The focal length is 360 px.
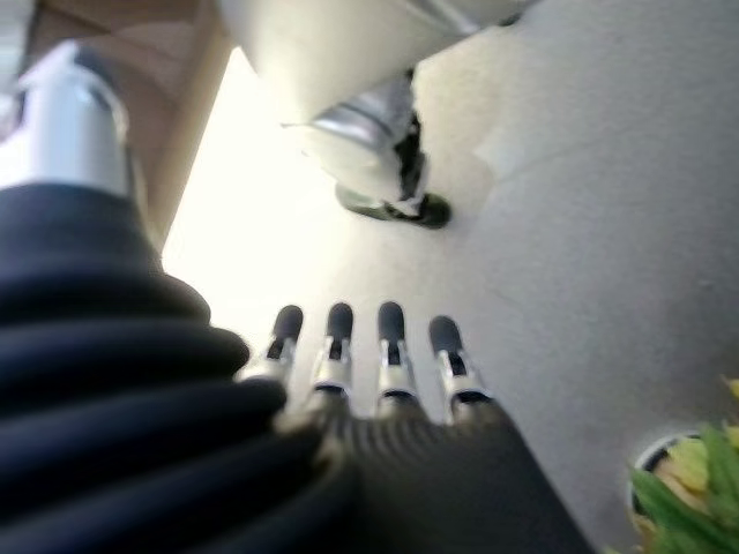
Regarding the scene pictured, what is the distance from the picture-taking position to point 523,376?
56.5 centimetres

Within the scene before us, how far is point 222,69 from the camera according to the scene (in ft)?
1.66

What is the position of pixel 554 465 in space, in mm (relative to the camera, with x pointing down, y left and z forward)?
(329, -314, 566)

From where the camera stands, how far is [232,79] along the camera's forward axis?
54.0cm

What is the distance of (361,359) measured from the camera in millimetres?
572

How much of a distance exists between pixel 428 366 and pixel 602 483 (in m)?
0.30

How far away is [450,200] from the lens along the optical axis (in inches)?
22.27

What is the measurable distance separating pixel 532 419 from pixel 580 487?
120 millimetres

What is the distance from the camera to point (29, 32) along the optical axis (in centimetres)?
36.3

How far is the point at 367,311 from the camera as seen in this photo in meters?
0.57

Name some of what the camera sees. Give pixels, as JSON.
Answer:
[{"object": "green plant", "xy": [694, 473]}]

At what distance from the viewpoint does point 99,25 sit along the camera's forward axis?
14.60 inches

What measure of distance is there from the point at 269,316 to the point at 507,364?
0.38 m

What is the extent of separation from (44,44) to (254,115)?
0.25 m

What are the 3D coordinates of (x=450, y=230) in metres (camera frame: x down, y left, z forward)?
(-0.031, -0.160, 0.565)
